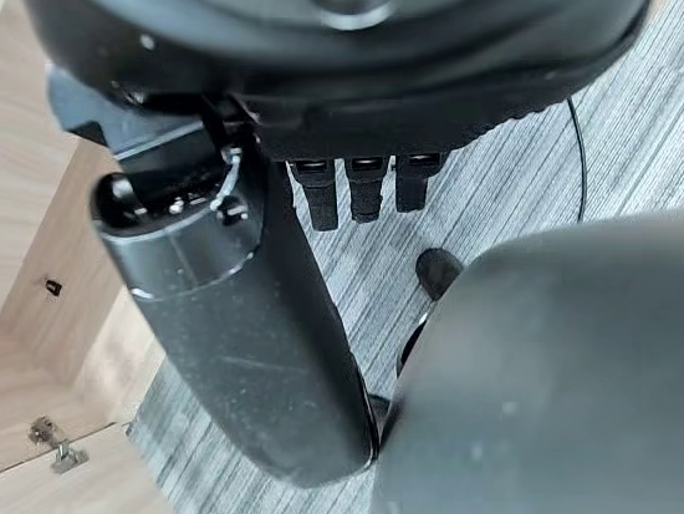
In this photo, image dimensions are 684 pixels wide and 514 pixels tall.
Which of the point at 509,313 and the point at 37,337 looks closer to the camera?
the point at 509,313

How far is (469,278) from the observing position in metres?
0.112

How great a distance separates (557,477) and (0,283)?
2.826 ft

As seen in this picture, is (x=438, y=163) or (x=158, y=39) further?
(x=438, y=163)

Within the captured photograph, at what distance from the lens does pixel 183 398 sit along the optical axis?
0.658 metres

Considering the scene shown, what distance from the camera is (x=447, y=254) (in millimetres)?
571

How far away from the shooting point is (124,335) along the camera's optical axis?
60.8 centimetres

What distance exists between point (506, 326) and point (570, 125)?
57.9 centimetres

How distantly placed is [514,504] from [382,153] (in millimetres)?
69

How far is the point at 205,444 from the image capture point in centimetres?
65.2

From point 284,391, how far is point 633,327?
6.7 cm

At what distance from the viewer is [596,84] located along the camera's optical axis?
1.793 ft

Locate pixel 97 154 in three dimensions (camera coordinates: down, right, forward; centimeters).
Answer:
(-17.5, -41.9, 62.7)

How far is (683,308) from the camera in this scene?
6.9 centimetres

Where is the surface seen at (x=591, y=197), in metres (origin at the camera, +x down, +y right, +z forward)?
(-0.082, 0.342, 0.539)

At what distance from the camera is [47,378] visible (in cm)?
61.7

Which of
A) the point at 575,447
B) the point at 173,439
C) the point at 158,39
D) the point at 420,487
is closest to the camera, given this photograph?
the point at 158,39

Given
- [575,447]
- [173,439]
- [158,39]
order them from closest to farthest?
[158,39], [575,447], [173,439]

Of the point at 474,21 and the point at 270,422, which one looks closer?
the point at 474,21

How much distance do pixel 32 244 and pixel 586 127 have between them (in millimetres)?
922

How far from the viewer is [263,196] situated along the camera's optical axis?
2.57 inches

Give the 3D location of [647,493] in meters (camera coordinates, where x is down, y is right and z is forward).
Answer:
(0.035, 0.045, 0.057)
